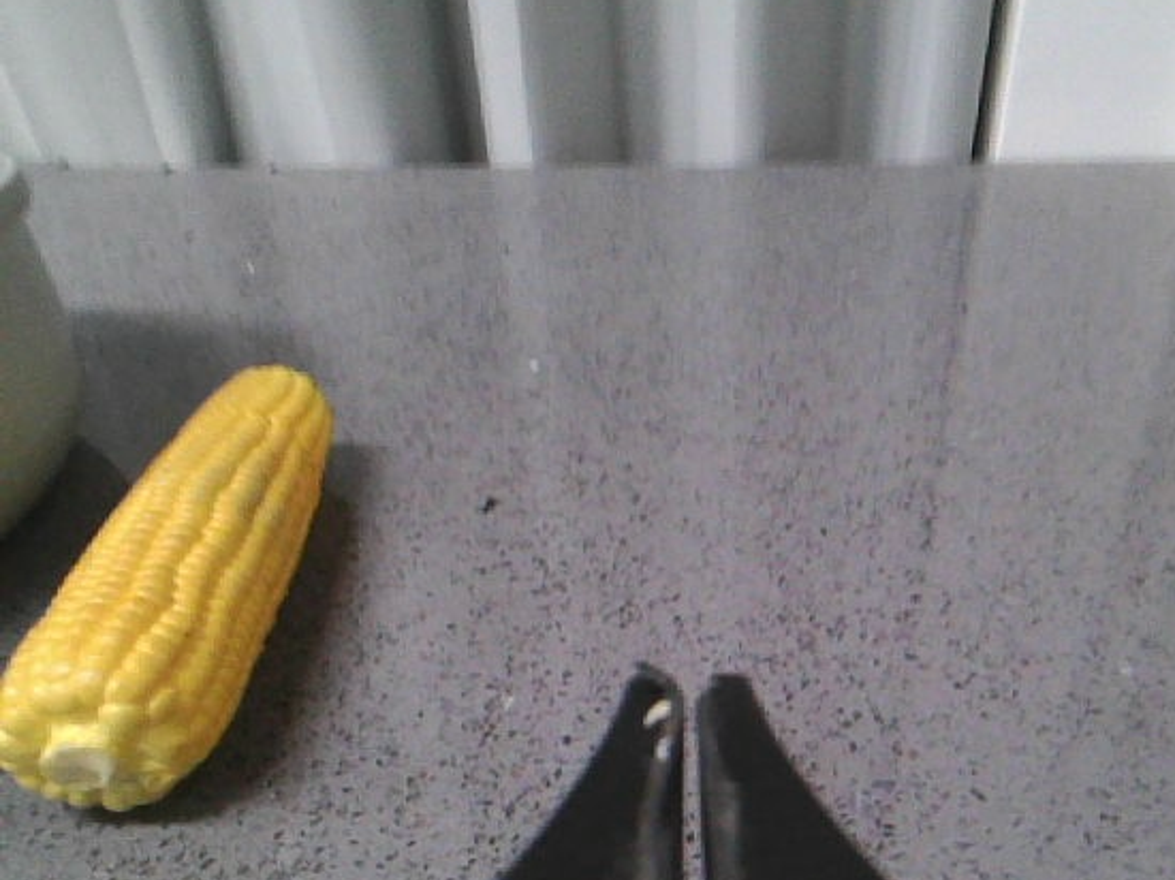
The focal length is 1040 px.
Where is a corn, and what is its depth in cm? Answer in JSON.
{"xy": [120, 688], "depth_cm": 23.2}
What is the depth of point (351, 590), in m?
0.325
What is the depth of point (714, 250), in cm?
55.1
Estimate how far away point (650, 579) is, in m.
0.329
